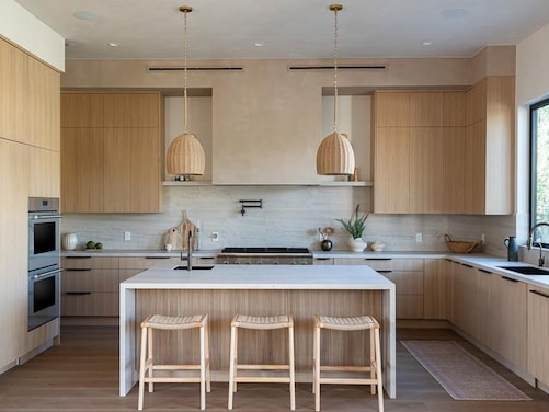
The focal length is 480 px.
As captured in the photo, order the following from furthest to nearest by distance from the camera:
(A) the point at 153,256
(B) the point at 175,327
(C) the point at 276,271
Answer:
(A) the point at 153,256 > (C) the point at 276,271 > (B) the point at 175,327

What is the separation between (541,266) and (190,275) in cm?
316

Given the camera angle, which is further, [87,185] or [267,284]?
[87,185]

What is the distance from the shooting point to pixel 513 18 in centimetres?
431

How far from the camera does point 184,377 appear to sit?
3665 millimetres

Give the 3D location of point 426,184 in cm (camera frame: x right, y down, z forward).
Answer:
(180, -25, 574)

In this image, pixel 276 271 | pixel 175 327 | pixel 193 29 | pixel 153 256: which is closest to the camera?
pixel 175 327

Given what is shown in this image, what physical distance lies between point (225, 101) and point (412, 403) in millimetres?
3736

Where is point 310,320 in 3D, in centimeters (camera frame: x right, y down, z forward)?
(28, 88, 369)

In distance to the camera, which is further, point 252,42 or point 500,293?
point 252,42

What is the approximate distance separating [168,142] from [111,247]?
1.50m

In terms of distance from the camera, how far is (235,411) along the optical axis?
10.4ft

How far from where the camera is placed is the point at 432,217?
19.9ft

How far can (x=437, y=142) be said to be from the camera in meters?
5.75

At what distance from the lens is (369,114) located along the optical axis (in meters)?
6.01

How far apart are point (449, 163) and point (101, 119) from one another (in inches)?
164

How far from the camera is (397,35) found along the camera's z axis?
4782 mm

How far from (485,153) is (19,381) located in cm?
486

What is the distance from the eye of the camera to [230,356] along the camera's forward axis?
334 centimetres

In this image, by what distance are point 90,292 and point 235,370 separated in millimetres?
2848

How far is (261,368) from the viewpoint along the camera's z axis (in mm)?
3502

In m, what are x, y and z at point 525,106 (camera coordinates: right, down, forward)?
(2.56, -1.01, 4.99)

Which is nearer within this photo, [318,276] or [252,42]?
[318,276]
